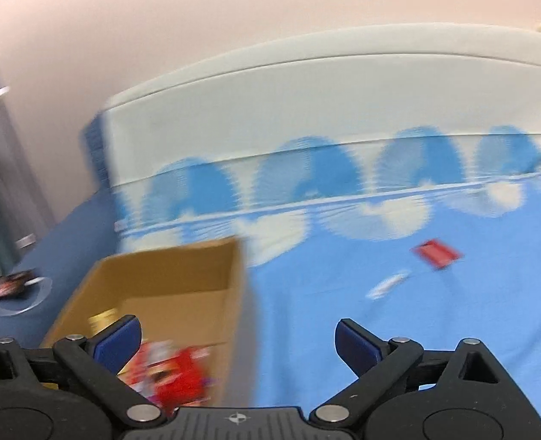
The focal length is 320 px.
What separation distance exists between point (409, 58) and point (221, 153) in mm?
532

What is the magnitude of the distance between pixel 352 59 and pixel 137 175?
0.61 metres

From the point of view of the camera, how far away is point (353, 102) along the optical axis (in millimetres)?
712

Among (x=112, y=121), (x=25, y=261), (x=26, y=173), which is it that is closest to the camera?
(x=25, y=261)

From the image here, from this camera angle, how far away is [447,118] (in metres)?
0.70

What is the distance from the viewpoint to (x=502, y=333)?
1.179ft

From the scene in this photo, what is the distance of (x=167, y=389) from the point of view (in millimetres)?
348

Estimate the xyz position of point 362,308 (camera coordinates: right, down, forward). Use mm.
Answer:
(149, 139, 485)

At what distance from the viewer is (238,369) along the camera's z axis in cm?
33.9

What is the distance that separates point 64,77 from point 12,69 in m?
0.27

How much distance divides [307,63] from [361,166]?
27.7 centimetres

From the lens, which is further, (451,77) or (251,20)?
(251,20)

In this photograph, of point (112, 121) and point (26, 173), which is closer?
point (112, 121)

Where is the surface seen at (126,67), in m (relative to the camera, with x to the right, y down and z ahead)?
(-0.423, -0.476, 0.829)

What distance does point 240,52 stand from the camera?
0.70 meters

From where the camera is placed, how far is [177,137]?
2.473 feet

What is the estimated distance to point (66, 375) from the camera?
2.59 inches

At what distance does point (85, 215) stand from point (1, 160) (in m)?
0.50

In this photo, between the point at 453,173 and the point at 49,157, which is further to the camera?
the point at 49,157

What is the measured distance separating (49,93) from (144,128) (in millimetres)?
493

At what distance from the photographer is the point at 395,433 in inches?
1.85

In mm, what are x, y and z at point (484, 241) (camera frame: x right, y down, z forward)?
(429, 34, 534)

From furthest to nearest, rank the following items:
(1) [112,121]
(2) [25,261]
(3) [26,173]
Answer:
(3) [26,173] → (1) [112,121] → (2) [25,261]
